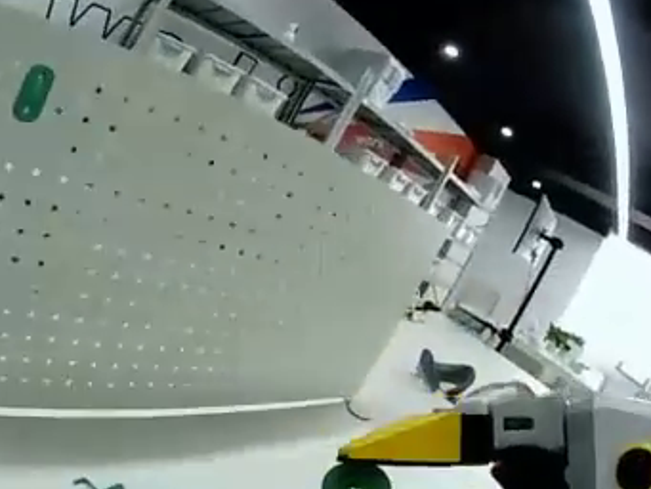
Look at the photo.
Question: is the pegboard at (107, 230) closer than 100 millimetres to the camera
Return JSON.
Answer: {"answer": false}

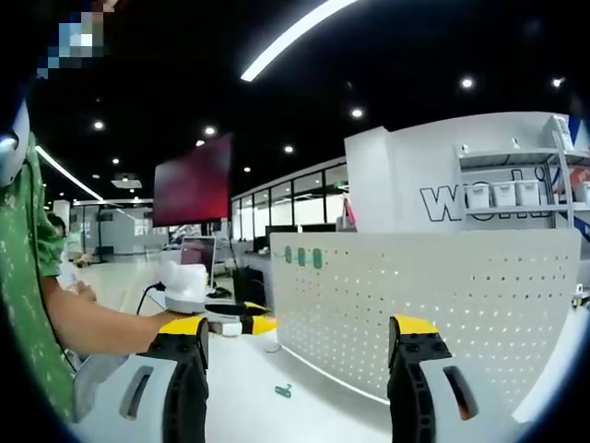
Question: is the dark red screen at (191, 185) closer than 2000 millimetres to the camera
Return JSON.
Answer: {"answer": true}

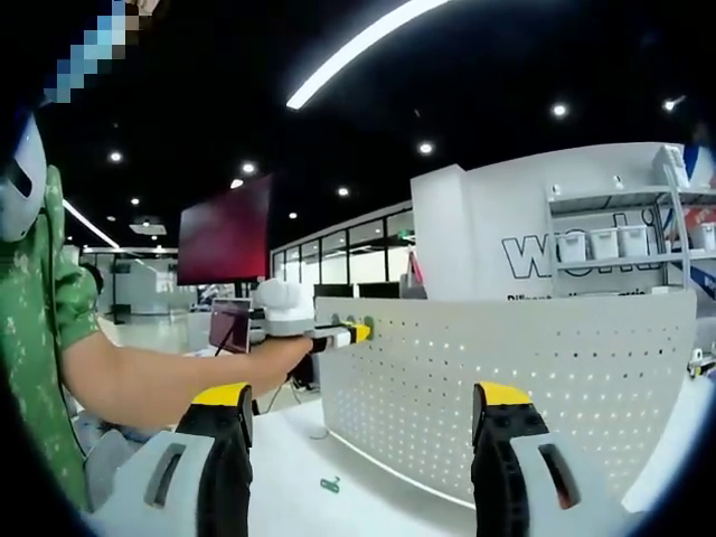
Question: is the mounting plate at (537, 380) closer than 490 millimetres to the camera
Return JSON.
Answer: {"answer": true}

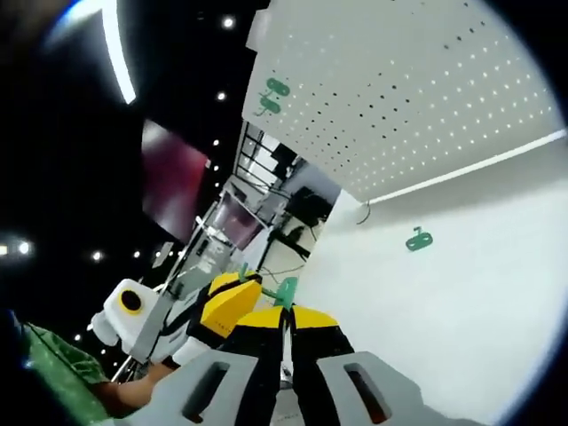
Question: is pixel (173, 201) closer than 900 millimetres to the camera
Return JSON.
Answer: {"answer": true}

